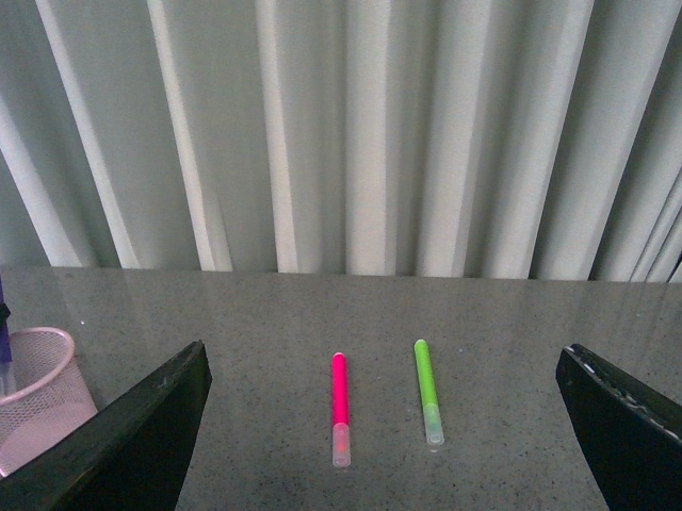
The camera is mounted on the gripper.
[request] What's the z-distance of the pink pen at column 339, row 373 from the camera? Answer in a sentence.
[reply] Seen from the camera, the pink pen at column 339, row 373 lies at a depth of 17.7 inches.
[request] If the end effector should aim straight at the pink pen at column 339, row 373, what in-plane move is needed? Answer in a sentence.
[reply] The sideways and vertical offset from the gripper's axis to the pink pen at column 339, row 373 is 0.4 inches to the left and 10.2 inches down.
